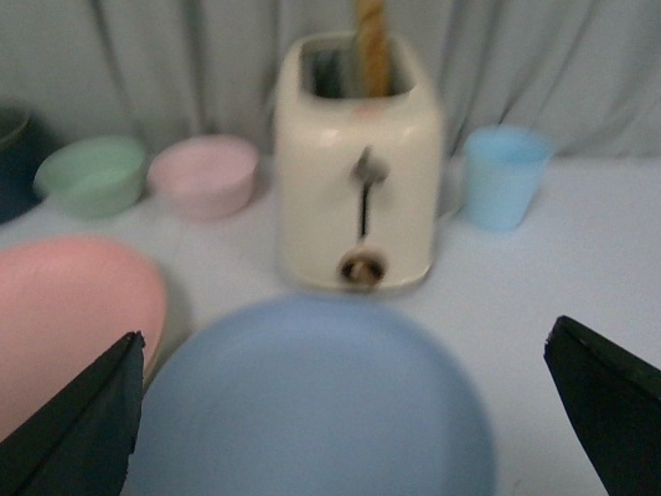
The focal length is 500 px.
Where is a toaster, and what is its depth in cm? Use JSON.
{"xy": [357, 159], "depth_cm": 33.8}
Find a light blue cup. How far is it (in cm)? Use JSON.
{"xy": [501, 196], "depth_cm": 45.6}
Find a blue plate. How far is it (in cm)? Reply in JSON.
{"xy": [305, 407], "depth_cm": 34.1}
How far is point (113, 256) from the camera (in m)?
0.445
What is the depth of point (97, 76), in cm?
55.2
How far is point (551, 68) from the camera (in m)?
0.496
